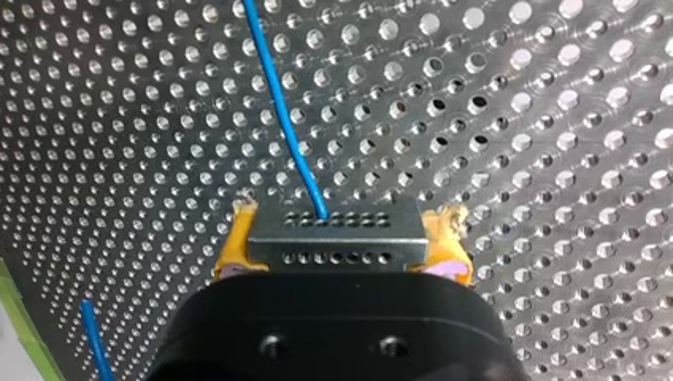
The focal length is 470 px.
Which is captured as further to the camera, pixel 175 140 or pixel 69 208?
pixel 69 208

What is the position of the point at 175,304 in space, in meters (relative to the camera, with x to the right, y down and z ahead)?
(-0.137, 0.092, 0.408)

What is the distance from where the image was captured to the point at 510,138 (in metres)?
0.237

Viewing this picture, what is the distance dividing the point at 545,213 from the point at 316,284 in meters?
0.199

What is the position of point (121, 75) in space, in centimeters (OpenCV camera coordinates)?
(-13.8, -7.8, 30.9)

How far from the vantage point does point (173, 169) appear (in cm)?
33.2

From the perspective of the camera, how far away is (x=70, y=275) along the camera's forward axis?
0.449 metres

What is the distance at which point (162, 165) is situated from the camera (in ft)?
1.098

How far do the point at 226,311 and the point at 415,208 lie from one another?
64 mm

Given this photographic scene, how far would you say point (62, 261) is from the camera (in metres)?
0.441

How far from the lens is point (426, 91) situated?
0.790ft

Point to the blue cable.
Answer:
(283, 111)

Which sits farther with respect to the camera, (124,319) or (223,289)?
(124,319)

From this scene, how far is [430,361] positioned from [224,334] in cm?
3.2

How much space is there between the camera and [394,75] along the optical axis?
0.798 ft

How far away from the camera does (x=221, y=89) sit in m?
0.286

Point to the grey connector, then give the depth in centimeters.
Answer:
(334, 232), 11.6 centimeters

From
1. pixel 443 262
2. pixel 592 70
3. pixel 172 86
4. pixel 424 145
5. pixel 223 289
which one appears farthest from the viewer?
pixel 172 86
